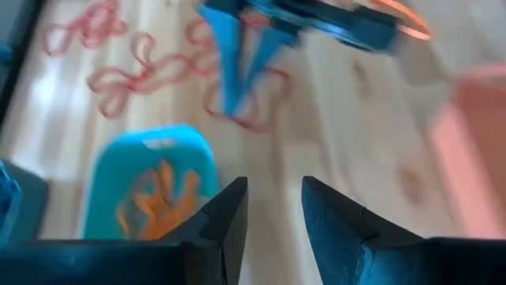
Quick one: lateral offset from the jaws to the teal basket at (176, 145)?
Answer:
Something like 84 mm to the left.
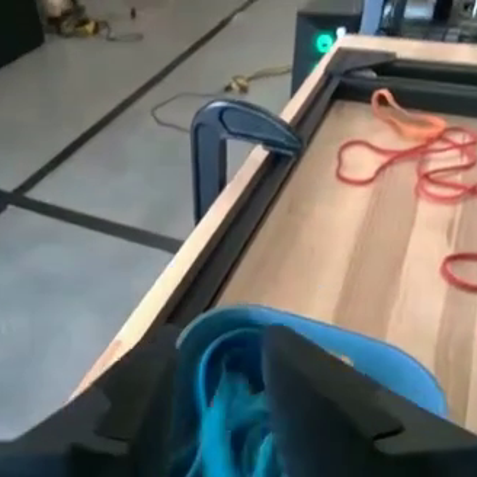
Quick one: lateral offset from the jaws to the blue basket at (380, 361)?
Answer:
Something like 68 mm to the right.
